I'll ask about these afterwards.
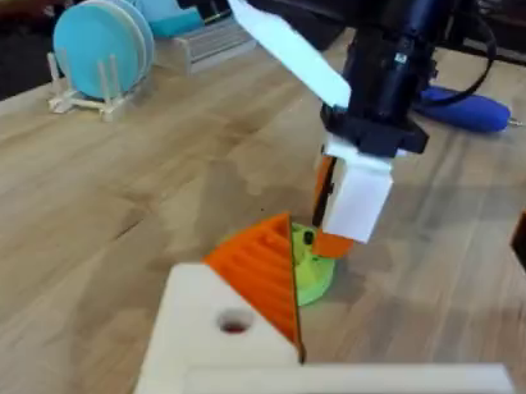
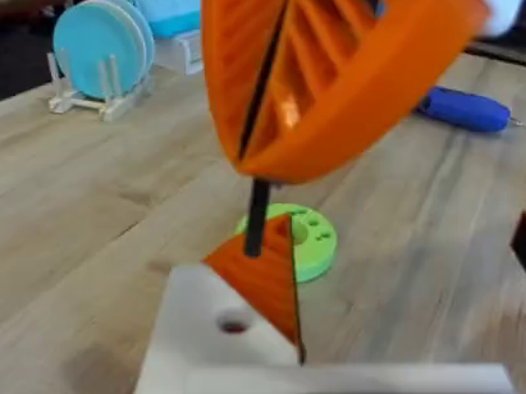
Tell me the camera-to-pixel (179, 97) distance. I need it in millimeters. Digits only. 670
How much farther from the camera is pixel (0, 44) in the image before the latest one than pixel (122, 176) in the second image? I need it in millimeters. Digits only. 2499
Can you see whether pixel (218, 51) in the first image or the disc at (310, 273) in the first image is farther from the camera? pixel (218, 51) in the first image
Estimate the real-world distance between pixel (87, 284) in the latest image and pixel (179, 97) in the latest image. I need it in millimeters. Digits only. 357
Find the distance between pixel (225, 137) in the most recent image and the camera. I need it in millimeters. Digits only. 118
